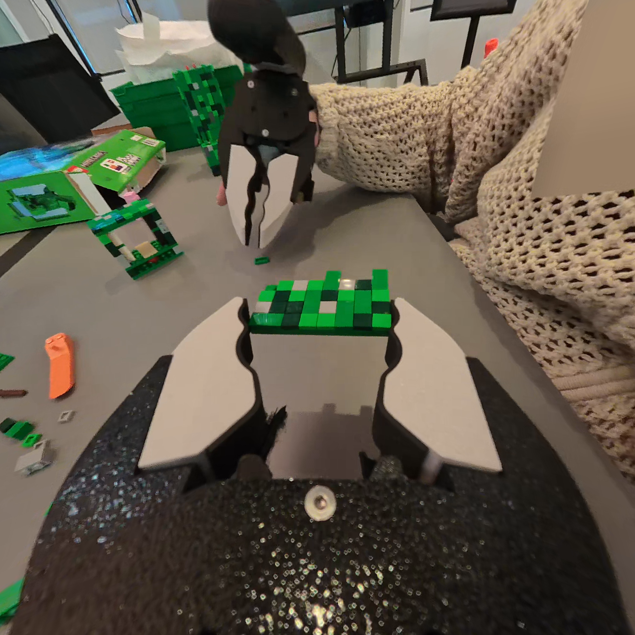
Of the green bin seen at <154, 106> and the flat panel seen at <326, 302>, the shallower in depth is the flat panel.
Of the knitted sleeve seen at <446, 137> and the tall green tower seen at <202, 113>, the shallower in depth is the knitted sleeve.
Of the spot at pixel <488, 358> and the grey table seen at <172, 309>, the shallower in depth is the spot at pixel <488, 358>.
